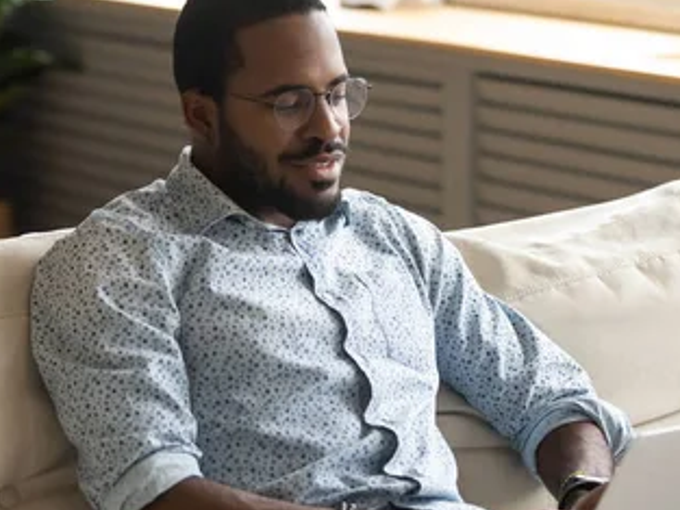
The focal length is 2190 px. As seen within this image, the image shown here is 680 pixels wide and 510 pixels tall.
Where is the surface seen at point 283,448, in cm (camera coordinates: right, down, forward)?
(-6, 19, 220)

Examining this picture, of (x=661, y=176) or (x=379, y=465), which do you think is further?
(x=661, y=176)

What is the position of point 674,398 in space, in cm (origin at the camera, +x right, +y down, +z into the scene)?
(42, 18, 272)

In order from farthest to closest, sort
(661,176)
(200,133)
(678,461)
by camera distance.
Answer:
(661,176) → (200,133) → (678,461)

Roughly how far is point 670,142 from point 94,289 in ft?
6.75

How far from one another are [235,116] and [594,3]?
2421mm

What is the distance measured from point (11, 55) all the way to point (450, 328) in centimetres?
298

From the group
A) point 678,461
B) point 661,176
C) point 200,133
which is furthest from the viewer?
point 661,176

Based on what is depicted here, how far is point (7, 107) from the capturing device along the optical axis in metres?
5.64

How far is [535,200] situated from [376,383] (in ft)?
6.96

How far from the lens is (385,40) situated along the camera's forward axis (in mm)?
4500

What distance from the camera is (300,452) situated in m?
2.21

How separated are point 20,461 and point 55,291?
0.18m

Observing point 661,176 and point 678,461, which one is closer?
point 678,461

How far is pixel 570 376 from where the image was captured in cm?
250

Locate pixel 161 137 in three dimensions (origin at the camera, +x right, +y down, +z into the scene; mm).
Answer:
(-421, -278, 5205)

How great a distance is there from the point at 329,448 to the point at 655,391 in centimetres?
62

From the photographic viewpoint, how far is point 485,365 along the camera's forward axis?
2.48m

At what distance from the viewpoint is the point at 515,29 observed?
14.9 ft

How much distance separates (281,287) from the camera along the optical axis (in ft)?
7.51

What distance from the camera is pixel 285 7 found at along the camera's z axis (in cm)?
232

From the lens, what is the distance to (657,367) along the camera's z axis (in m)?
2.70

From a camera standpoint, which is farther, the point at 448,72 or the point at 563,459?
the point at 448,72
